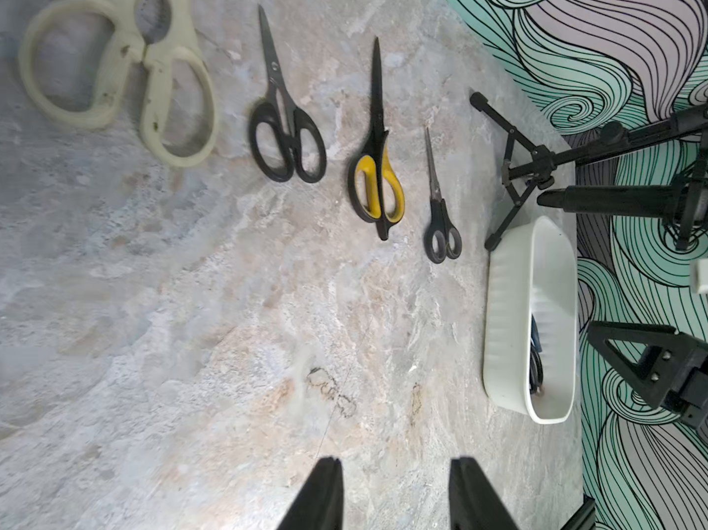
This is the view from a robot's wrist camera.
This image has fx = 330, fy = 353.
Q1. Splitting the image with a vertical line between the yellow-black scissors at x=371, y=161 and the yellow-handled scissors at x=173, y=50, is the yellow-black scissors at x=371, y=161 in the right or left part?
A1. right

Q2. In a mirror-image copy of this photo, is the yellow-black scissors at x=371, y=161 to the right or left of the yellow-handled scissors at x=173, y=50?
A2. left

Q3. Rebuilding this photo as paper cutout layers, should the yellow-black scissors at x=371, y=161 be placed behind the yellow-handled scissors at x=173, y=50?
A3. yes

